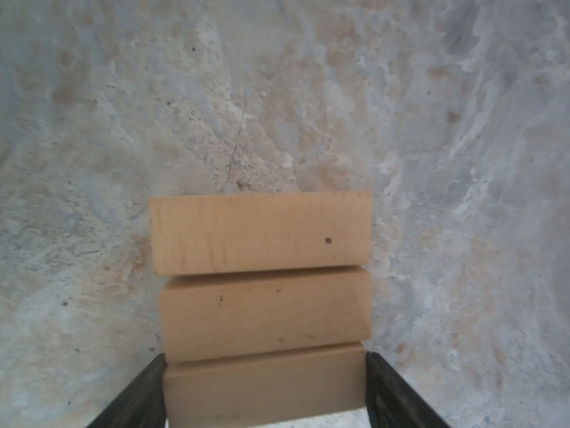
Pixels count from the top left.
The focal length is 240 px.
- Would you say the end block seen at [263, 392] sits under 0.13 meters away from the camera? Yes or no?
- Yes.
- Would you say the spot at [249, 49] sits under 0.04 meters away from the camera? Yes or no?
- No.
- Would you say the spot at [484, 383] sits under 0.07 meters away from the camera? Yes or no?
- No.
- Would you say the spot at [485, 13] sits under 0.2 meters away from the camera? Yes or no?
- Yes.
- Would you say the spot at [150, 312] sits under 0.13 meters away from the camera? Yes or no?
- Yes.
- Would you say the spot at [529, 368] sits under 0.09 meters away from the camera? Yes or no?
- No.
